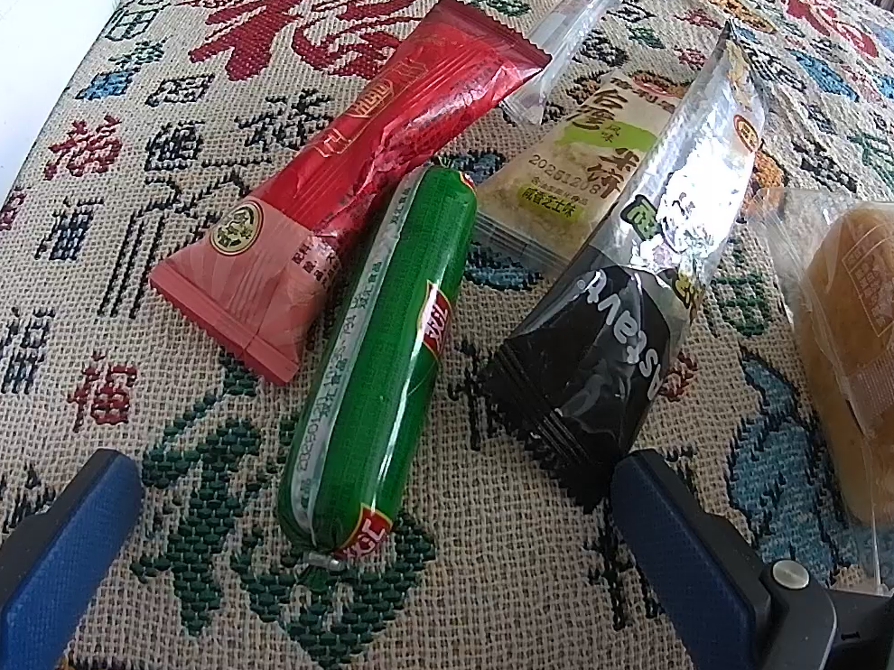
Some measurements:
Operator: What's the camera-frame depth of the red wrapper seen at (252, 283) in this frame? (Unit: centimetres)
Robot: The distance from the camera to the red wrapper seen at (252, 283) is 12.1cm.
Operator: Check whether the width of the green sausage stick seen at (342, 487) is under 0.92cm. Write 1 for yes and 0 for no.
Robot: 0
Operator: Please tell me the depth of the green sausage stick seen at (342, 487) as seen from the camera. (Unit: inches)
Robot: The camera sees the green sausage stick seen at (342, 487) at a depth of 3.6in.
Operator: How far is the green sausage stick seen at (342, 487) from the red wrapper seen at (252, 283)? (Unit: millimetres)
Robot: In the real scene, the green sausage stick seen at (342, 487) and the red wrapper seen at (252, 283) are separated by 51mm, point to point.
